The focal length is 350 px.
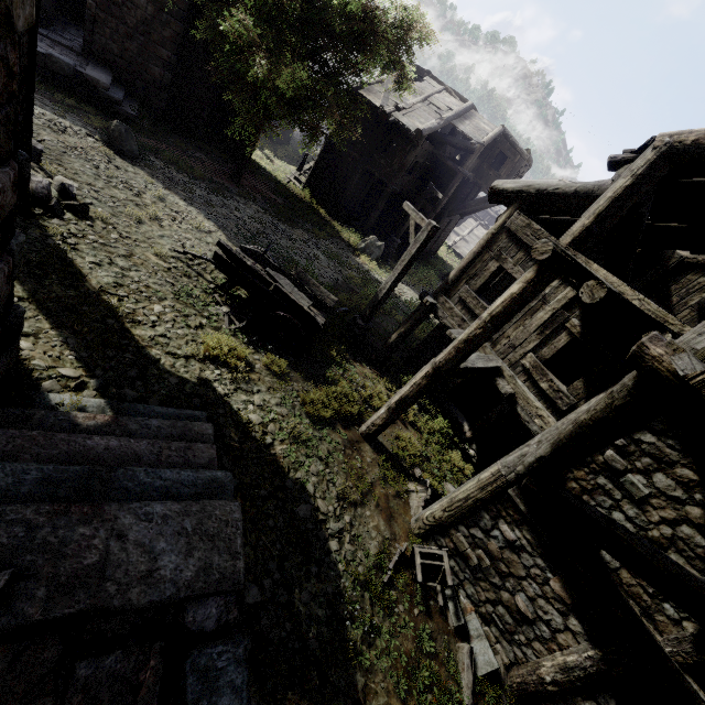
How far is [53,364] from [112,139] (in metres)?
10.7

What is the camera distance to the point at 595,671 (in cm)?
475

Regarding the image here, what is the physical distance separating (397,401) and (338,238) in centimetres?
1455

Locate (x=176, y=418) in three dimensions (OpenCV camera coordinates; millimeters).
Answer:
(-2708, 1010, 5434)

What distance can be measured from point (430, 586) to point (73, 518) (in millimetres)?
5629

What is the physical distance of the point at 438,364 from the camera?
6797mm

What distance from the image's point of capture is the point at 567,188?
7.44 metres

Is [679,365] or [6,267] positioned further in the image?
[6,267]

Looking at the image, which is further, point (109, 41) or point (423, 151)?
point (423, 151)

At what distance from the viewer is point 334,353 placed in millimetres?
9820

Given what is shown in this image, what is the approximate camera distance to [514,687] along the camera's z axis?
546cm

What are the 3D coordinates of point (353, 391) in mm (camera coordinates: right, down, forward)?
(15, 1037, 9352)

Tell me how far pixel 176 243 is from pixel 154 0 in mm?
13277

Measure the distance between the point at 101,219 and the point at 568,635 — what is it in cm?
1222

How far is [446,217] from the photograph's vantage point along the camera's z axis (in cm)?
2517

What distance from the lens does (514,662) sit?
220 inches

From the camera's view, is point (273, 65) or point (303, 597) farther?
point (273, 65)

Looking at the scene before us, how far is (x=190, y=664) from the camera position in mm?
2625

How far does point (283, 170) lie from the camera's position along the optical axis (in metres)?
27.6

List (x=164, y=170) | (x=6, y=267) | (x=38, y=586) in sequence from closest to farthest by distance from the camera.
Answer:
(x=38, y=586), (x=6, y=267), (x=164, y=170)

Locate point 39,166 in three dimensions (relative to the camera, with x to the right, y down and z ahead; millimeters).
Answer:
(-7231, -4282, 8133)

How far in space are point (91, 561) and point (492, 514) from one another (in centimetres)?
552

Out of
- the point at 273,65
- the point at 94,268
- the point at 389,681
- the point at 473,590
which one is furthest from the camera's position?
the point at 273,65
